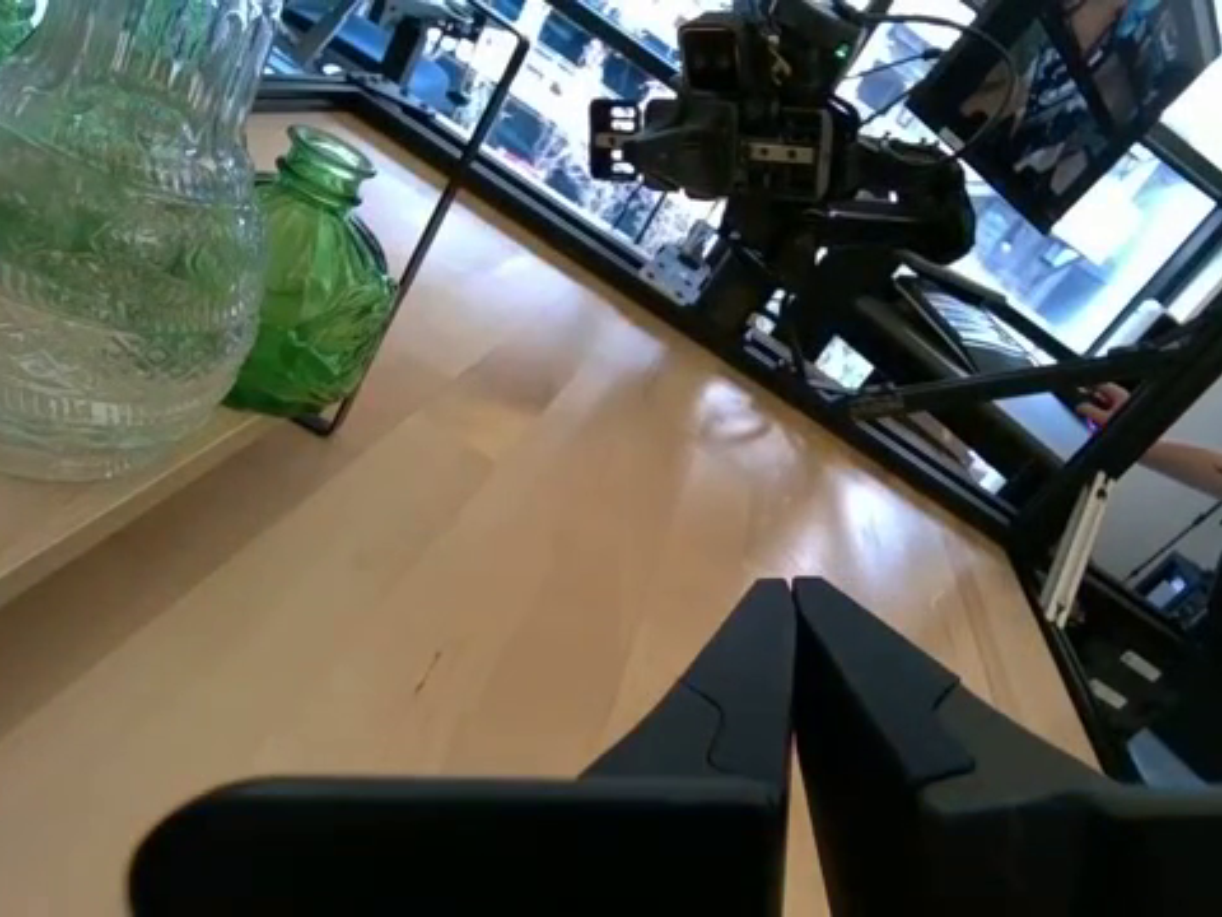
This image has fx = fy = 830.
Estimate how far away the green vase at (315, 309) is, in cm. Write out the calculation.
Real size ≈ 8.7 cm
Endpoints: (301, 413), (340, 141)
Apparent size = √((340 − 301)² + (413 − 141)²) = 275 px
Distance from the camera = focal length × real size / apparent size = 830 × 8.7 / 275 = 26.3 cm
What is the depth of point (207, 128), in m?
0.180
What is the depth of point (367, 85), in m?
0.709
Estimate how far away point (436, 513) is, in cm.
34.2
